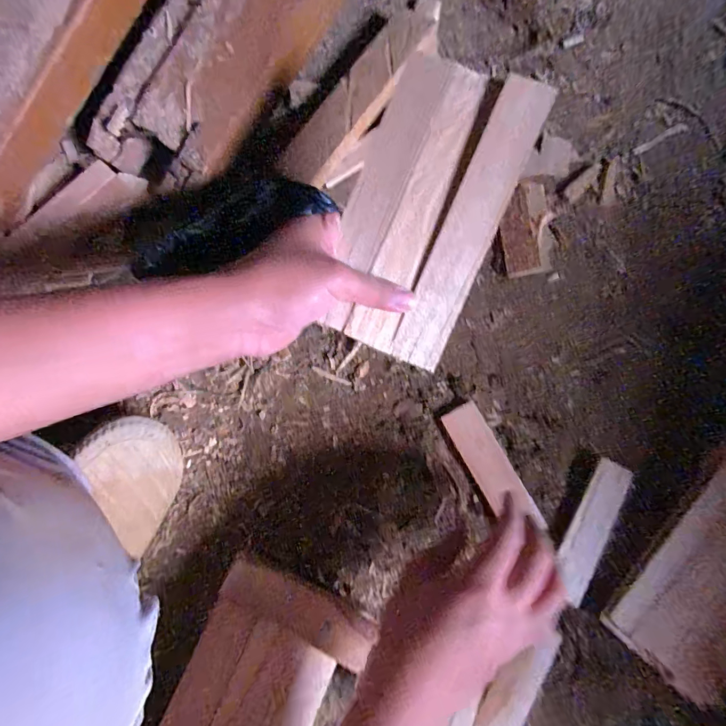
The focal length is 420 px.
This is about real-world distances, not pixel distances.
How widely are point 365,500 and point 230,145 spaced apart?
0.370 m

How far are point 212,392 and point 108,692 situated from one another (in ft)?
0.846

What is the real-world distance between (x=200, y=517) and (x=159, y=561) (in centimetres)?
5.1

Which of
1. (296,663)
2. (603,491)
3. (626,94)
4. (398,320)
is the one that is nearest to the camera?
(398,320)

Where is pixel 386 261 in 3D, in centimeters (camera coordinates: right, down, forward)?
(1.8, -7.6, 31.3)

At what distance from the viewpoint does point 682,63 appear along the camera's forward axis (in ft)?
1.620

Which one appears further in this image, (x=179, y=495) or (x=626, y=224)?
(x=626, y=224)

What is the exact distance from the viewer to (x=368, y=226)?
317 millimetres

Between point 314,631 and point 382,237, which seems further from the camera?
point 314,631

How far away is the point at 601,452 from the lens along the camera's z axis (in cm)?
40.8

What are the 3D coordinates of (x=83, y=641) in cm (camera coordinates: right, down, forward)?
(-13.0, 13.0, 19.4)

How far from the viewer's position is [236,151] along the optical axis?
0.406 metres

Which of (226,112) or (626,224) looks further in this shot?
(626,224)

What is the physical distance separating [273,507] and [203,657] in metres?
0.129

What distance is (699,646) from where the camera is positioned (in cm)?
36.4

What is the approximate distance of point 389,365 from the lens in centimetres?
42.7

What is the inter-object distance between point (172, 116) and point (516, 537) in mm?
491

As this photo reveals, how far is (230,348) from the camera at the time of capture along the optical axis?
10.85 inches

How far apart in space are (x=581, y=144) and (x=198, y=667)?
656mm

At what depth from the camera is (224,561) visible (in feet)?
1.259

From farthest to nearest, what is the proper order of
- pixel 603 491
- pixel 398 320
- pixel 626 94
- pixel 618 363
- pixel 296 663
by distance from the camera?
pixel 626 94 > pixel 618 363 > pixel 603 491 > pixel 296 663 > pixel 398 320

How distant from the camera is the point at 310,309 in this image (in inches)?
10.88

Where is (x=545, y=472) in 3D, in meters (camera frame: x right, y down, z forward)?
(0.179, 0.107, 0.409)
